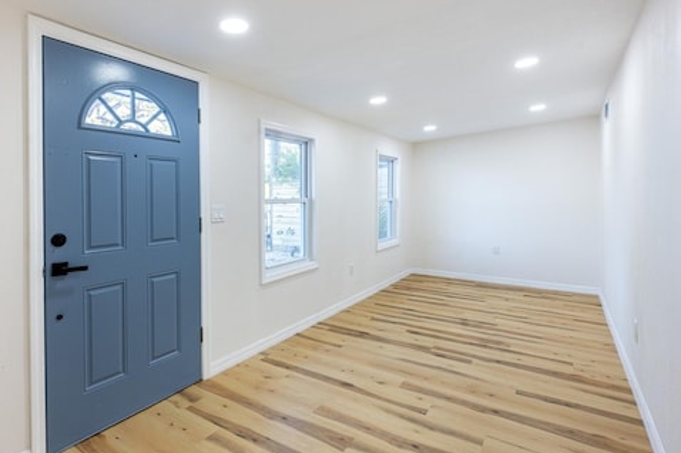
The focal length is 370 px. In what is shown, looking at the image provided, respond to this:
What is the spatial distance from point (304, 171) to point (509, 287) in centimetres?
381

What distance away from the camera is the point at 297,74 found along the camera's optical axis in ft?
9.61

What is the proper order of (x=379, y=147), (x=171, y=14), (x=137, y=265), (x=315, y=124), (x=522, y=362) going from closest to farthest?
(x=171, y=14), (x=137, y=265), (x=522, y=362), (x=315, y=124), (x=379, y=147)

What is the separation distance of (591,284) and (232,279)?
5.01 meters

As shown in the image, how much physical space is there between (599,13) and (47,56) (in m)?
3.06

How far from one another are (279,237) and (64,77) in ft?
7.74

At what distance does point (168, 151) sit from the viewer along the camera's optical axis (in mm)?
2446

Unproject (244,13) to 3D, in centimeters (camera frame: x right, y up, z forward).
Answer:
(-53, 115, 195)

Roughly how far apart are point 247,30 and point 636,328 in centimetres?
309

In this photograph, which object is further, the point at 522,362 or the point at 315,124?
the point at 315,124

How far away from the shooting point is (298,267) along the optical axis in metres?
3.92

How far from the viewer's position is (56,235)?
1.86 metres

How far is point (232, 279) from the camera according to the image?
307cm

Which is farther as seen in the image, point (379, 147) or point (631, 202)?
point (379, 147)

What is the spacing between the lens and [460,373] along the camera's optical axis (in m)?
3.06

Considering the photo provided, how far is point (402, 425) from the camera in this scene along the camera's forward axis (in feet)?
7.67

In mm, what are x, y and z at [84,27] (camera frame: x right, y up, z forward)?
(-1445, 1120, 1924)

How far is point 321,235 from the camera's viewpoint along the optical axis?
426 centimetres

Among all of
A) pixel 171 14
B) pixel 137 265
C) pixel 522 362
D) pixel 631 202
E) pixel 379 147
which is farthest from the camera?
pixel 379 147

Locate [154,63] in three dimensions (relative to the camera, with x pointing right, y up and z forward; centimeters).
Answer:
(-125, 109, 234)

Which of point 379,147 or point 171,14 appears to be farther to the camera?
point 379,147

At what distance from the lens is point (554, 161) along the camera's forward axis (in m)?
5.72

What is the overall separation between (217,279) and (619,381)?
3073mm
